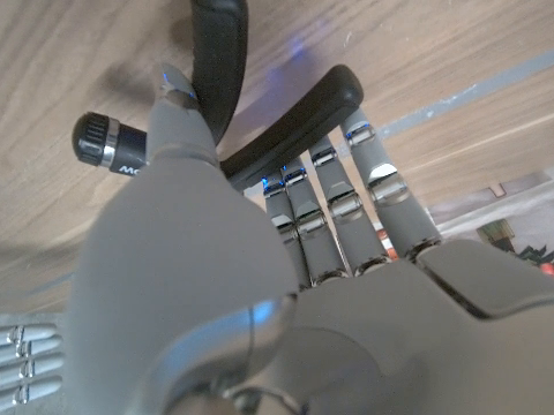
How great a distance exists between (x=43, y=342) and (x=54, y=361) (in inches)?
0.87

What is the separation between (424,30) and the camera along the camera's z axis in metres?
0.152

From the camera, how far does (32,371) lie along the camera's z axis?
280mm

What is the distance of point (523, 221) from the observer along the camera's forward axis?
356 mm

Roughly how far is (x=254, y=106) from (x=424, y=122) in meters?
0.158

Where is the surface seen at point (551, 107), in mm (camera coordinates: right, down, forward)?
(269, -90, 233)

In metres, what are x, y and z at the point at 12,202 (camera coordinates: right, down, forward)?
(-0.243, -0.004, 0.257)

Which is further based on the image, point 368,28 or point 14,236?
point 14,236

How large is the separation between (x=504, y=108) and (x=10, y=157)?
0.411m

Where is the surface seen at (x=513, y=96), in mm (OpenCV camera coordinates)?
(208, -90, 212)

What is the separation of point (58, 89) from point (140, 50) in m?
0.057

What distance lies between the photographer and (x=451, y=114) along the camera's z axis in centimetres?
22.4

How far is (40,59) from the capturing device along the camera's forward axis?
14.5 cm

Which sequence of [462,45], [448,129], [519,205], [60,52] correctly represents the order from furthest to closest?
[519,205], [448,129], [462,45], [60,52]

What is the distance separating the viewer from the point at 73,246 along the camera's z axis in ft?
1.197

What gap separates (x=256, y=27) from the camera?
14.1 centimetres

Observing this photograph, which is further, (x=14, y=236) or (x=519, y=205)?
(x=519, y=205)

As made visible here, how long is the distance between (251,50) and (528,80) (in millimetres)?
226

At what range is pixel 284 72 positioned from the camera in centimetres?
16.7

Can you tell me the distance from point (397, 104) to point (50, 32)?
0.717 feet

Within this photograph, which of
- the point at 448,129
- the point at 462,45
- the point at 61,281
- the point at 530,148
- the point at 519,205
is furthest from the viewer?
the point at 61,281

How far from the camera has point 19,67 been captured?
14.8cm

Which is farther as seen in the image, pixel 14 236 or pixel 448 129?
pixel 14 236
